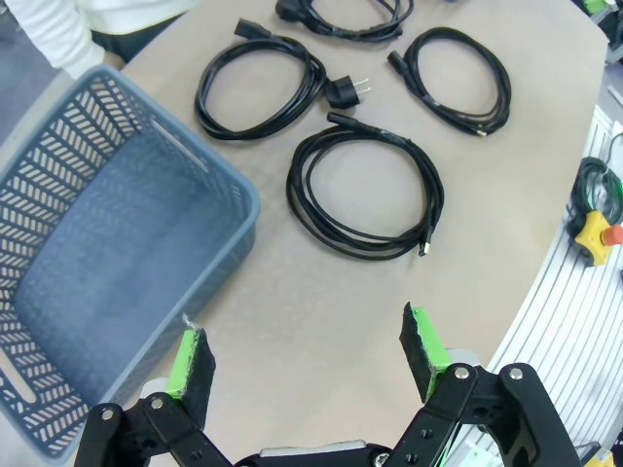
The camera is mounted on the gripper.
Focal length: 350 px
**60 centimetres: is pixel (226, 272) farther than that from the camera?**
No

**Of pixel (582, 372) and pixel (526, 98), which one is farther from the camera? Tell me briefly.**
The farther one is pixel (582, 372).

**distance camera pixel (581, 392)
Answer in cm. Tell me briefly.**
It's 50.9 centimetres away.

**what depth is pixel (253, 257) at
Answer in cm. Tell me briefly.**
Looks like 36.6 centimetres.

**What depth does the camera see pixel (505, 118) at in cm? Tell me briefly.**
Pixel (505, 118) sits about 41.0 centimetres away.

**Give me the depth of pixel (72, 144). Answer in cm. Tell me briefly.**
The depth is 29.6 centimetres.

